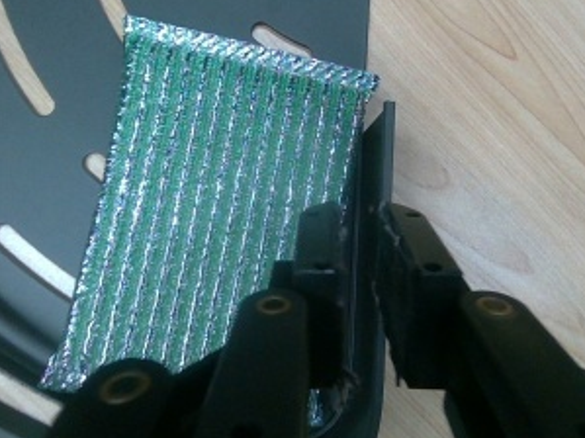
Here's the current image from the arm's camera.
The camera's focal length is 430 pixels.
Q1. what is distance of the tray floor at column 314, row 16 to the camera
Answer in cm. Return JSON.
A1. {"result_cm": 17.1}

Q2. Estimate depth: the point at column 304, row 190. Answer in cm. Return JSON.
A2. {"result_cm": 14.0}

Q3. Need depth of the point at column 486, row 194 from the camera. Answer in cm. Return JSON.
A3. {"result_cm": 17.3}

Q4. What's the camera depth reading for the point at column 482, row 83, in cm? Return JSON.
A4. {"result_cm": 17.6}

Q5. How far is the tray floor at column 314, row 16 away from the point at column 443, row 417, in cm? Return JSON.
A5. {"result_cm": 16.9}

